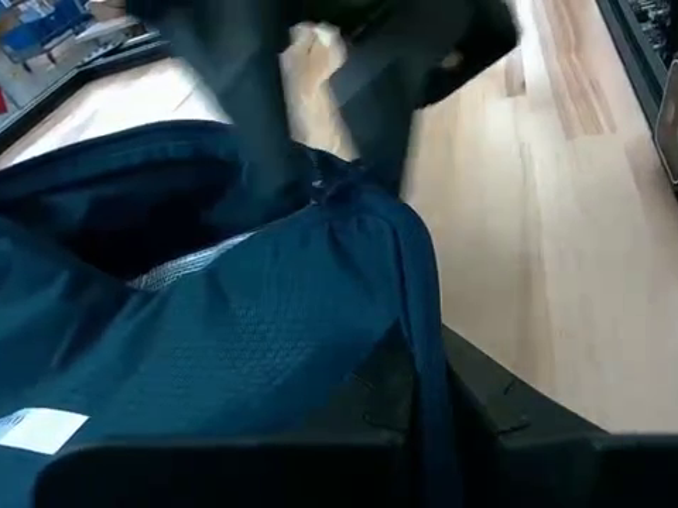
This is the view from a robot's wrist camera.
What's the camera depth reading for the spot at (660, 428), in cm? Close to 14.1 cm.
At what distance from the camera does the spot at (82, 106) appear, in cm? Its depth is about 68.0 cm.
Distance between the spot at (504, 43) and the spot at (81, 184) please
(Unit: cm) I'd say 20.4 cm.
